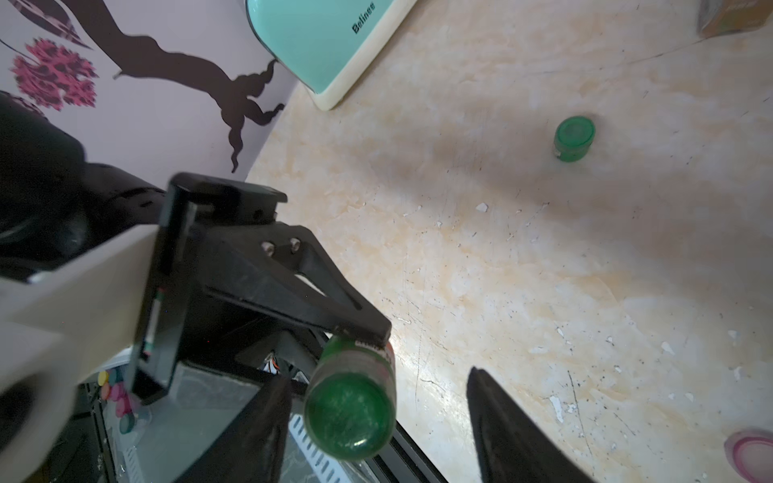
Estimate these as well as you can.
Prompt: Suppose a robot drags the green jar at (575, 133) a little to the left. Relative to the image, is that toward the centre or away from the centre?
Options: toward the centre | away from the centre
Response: toward the centre

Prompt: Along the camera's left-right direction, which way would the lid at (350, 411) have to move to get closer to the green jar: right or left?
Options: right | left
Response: right

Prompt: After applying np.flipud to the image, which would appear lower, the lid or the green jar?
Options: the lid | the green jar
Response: the green jar

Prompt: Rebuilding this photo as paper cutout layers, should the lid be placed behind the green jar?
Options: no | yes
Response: no

